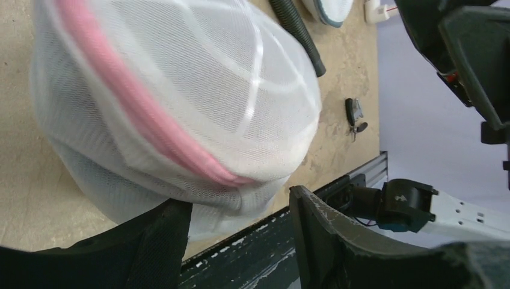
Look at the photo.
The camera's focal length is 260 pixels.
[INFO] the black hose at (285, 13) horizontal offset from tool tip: 4.4 cm to the right.
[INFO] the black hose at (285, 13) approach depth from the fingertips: 28.4 cm.
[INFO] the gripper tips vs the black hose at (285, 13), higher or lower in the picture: Lower.
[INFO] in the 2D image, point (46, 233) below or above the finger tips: Below.
